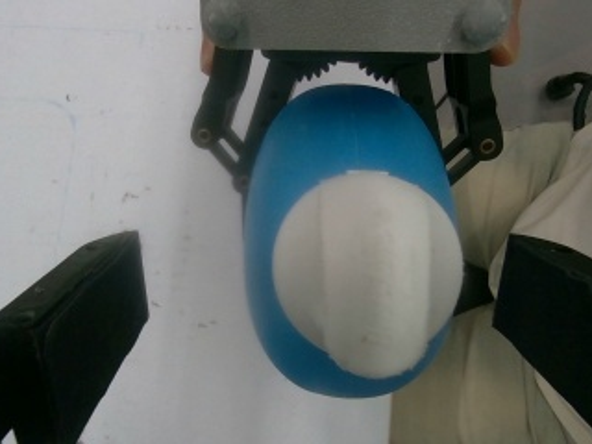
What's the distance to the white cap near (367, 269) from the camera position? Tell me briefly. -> It's 6.9 centimeters away.
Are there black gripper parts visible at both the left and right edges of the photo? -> Yes, black gripper parts are visible at both edges.
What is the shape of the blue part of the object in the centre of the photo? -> The blue part has a rounded, elongated oval shape.
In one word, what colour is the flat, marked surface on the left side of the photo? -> White
